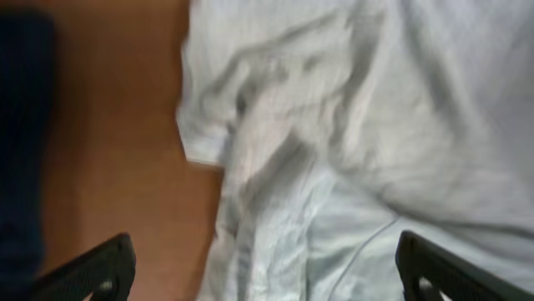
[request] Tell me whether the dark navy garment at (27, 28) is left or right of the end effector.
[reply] Left.
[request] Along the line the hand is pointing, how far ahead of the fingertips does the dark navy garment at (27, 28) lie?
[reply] 158 mm.
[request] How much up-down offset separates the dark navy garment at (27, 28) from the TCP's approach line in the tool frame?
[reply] Up: 66 mm.
